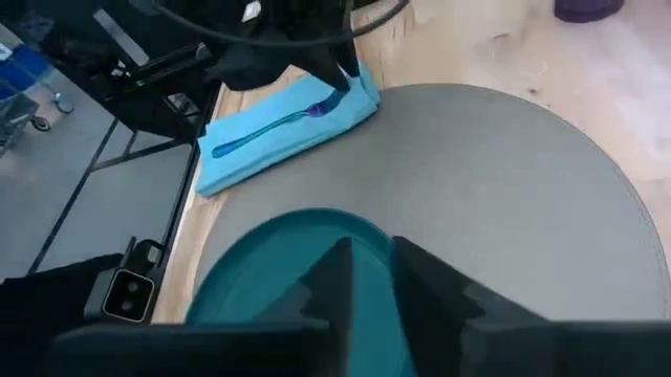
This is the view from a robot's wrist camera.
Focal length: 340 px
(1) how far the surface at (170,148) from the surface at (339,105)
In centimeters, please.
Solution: Around 193.9 centimetres.
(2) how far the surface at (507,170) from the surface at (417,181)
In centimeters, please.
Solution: Around 7.5 centimetres.
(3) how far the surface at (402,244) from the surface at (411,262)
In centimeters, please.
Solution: Around 1.4 centimetres.
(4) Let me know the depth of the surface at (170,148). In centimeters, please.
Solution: Somewhere near 203.8 centimetres.
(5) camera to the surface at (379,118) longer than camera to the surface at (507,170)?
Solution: Yes.
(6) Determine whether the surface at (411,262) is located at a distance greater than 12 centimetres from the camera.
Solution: No.
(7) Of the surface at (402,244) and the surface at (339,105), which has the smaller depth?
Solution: That would be the surface at (402,244).
